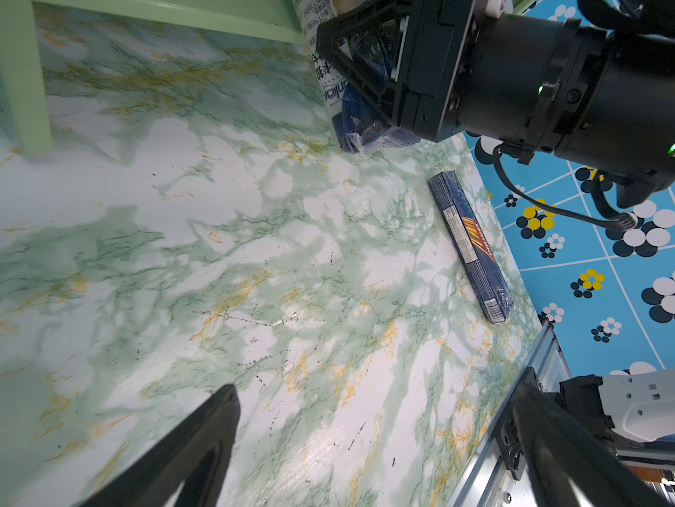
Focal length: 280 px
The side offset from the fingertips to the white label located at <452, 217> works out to 5.7 in right.
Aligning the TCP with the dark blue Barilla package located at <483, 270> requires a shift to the right.
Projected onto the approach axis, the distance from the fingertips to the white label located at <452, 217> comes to 16.0 in.
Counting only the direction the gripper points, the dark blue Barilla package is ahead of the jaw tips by 13.9 in.
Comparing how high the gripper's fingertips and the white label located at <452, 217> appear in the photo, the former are lower.
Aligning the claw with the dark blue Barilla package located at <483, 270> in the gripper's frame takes 7.6 in right and 7.0 in down.
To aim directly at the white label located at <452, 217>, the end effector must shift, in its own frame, down.
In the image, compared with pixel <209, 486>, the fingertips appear higher.
